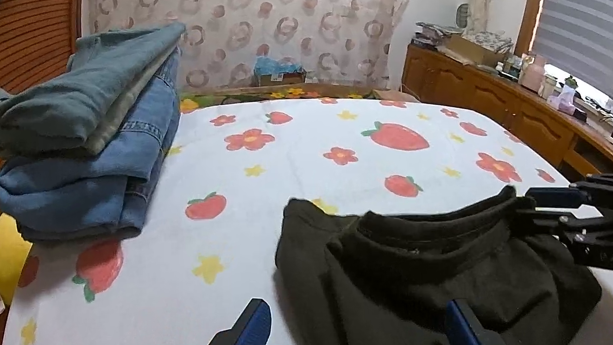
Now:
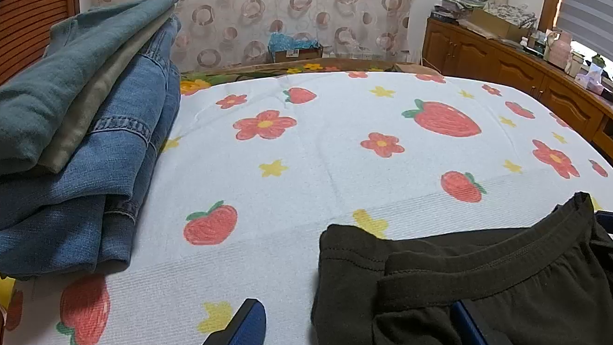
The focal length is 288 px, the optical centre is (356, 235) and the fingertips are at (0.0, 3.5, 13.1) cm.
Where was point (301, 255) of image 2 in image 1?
[273, 225]
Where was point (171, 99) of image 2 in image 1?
[174, 114]
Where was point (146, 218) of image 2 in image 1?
[155, 201]
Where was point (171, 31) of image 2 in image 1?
[177, 57]
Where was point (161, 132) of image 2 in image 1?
[167, 140]
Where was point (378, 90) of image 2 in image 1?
[344, 114]
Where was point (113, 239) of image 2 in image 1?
[131, 211]
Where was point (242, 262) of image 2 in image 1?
[229, 230]
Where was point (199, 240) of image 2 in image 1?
[196, 217]
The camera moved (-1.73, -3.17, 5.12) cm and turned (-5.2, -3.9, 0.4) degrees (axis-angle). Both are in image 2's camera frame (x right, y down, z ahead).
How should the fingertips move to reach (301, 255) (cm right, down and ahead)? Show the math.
In image 1: (273, 225)
Lens distortion: small
Without the rotation = (273, 225) rotated by (5.2, 3.9, -0.4) degrees = (293, 200)
Disparity in y = 200 - 255 = -55 px
Pixels from centre = 200 - 235 = -35 px
Depth = (focal length × move down - pixels from centre × move ahead) / disparity = (288 × (-3.17) - (-35) × 5.12) / (-55) = (-912.96 - (-179.2)) / (-55) = -733.76 / (-55) = 13.3 cm
Right of the camera = (x - centre x) × depth / focal length = (301 - 356) × 13.3 / 288 = -2.5 cm
Down from the camera = (y - centre y) × depth / focal length = (255 - 235) × 13.3 / 288 = 0.9 cm
Offset = (right, down, depth) - fingertips = (-2.5, 0.9, 13.3) - (0.0, 3.5, 13.1) = (-2.5, -2.6, 0.2) cm
Would closing now pinch that exact spot? no
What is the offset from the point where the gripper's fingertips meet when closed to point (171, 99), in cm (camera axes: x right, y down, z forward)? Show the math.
In image 1: (174, 114)
Lens distortion: too large to triangulate
Depth by eye ≈ 19.5 cm
Right of the camera ≈ -16.5 cm
Down from the camera ≈ -12.1 cm
Offset = (right, down, depth) - fingertips = (-16.5, -12.1, 19.5) - (0.0, 3.5, 13.1) = (-16.5, -15.6, 6.4) cm
Would closing now pinch that exact spot? no
